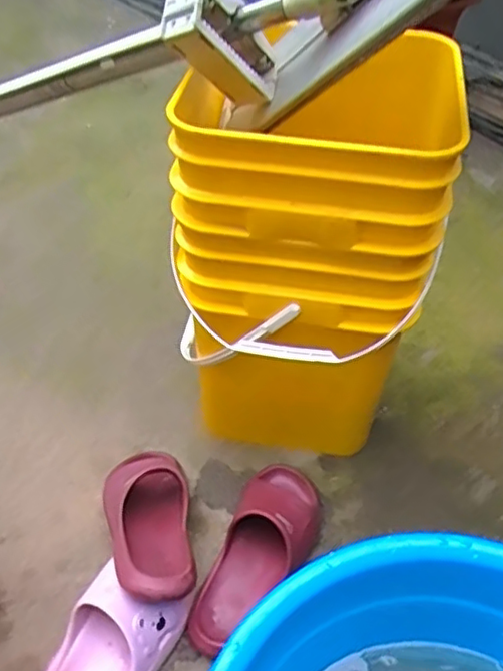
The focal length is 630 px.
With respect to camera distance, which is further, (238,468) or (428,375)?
(428,375)

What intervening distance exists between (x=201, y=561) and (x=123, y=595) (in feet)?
0.388

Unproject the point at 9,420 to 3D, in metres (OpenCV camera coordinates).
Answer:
(-0.350, 0.123, 0.910)

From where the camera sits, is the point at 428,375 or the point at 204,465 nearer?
the point at 204,465

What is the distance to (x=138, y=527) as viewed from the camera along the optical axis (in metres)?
0.718

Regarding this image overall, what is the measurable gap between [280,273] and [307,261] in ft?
0.117

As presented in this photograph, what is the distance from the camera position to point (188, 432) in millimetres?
897

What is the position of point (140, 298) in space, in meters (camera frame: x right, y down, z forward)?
(-0.191, -0.063, 1.093)

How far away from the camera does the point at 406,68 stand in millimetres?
730

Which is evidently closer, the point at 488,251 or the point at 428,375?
the point at 428,375

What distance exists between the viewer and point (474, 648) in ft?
2.144

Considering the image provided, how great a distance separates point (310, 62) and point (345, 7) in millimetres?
65

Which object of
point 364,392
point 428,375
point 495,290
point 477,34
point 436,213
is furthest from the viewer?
point 477,34

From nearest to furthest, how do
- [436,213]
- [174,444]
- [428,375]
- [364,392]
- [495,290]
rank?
[436,213], [364,392], [174,444], [428,375], [495,290]

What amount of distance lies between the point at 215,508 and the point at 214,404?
13.6 centimetres

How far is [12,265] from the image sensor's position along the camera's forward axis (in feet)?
3.842

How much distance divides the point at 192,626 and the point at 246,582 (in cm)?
7.7

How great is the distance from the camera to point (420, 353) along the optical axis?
3.299 ft

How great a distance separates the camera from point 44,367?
1007 millimetres

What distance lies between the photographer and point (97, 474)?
0.834 metres

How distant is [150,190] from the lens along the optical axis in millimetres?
1275

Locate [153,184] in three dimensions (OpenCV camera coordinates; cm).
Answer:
(-19.7, -30.3, 128.0)

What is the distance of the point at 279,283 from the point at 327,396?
191mm
